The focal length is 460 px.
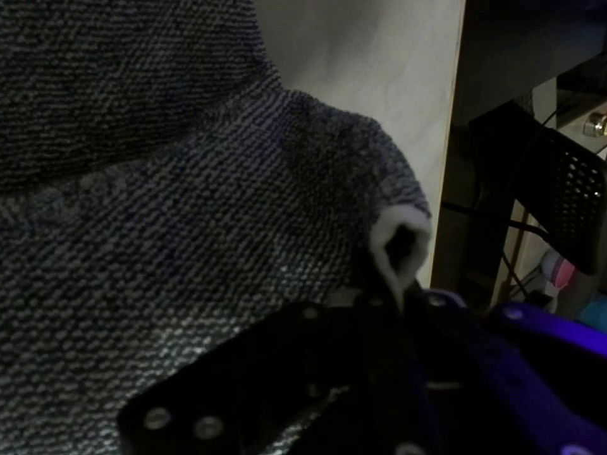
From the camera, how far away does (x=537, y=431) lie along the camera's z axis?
0.074 metres

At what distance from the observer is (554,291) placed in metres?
2.148

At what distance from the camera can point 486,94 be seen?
1.724ft

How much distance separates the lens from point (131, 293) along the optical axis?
14.7 cm

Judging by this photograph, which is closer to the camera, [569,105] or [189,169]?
[189,169]

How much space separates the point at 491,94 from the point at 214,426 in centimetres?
53.9

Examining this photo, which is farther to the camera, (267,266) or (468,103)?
(468,103)

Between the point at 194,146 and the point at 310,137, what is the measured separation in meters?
0.047

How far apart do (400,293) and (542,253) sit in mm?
2103

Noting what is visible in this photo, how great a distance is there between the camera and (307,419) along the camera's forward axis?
0.386 feet

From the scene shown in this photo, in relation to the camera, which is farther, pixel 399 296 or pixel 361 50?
pixel 361 50

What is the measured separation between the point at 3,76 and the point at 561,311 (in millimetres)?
3015

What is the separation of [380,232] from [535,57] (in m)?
0.542

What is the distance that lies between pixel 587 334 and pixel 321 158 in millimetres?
107

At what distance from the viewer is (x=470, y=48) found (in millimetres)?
473

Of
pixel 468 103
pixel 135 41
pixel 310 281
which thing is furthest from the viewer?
pixel 468 103

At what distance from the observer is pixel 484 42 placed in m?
0.488

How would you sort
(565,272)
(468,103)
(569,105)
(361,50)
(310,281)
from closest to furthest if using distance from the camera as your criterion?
(310,281) → (361,50) → (468,103) → (569,105) → (565,272)

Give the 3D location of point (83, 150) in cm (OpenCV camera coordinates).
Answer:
(-9.1, -3.2, 19.2)

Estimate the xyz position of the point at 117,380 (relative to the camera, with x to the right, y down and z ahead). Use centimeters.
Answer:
(-5.6, 4.6, 13.9)

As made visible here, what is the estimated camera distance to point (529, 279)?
203.0 cm

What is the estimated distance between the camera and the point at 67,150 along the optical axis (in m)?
0.188

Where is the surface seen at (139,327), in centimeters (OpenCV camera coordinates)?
(-5.1, 3.1, 14.5)
